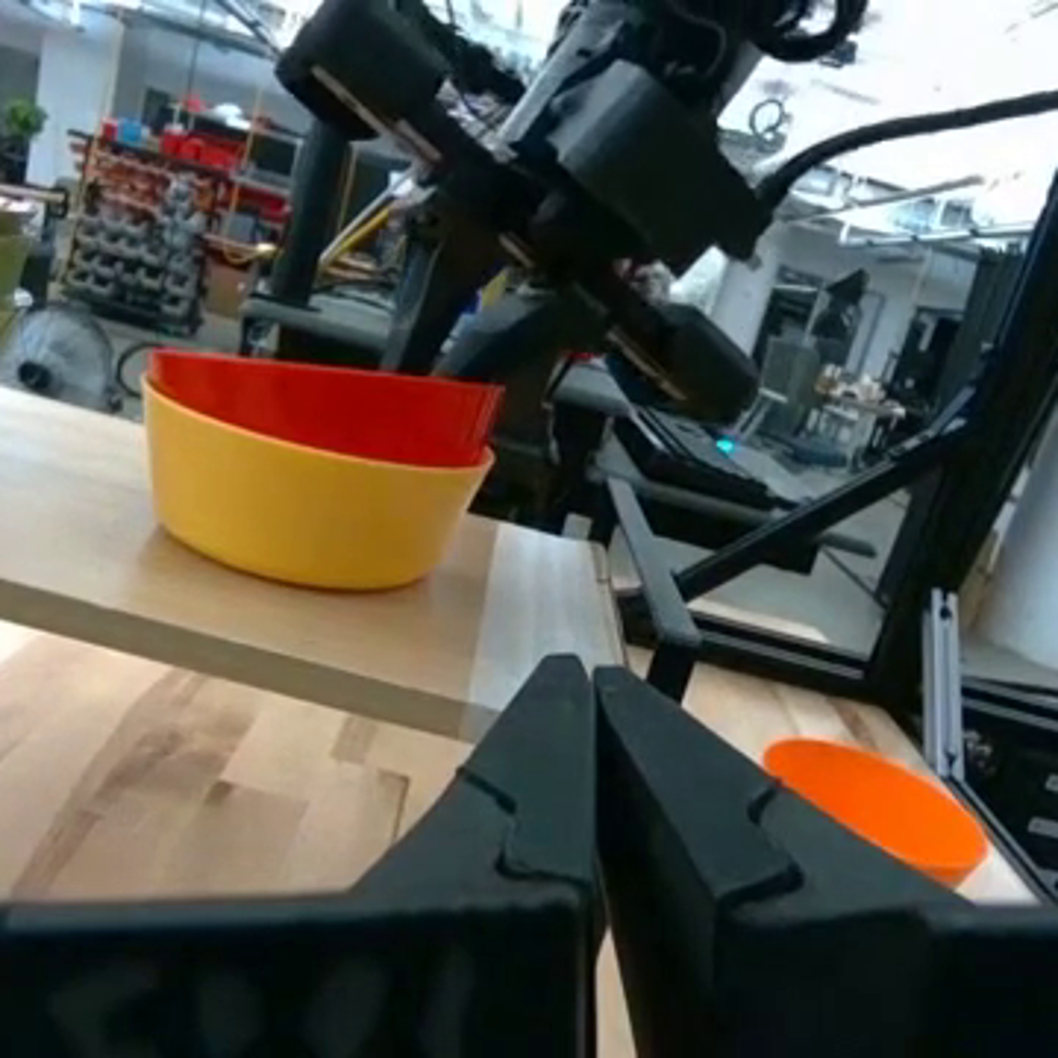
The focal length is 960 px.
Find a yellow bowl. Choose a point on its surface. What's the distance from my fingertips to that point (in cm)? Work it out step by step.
Where the fingertips would meet: pixel (601, 703), depth ≈ 11.0 cm
Yellow bowl: pixel (301, 483), depth ≈ 26.5 cm
Ahead = object depth − fingertip depth = 26.5 − 11.0 = 15.5 cm
Right of the fingertips ≈ -6.9 cm
Down from the fingertips ≈ -3.4 cm
Distance = √(ahead² + right² + down²) = √(15.5² + (-6.9)² + (-3.4)²) = 17.3 cm
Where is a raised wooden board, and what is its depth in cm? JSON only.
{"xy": [7, 530], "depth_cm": 26.7}
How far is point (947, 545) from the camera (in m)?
0.977
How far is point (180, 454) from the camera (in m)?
0.271
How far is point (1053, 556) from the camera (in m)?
3.424
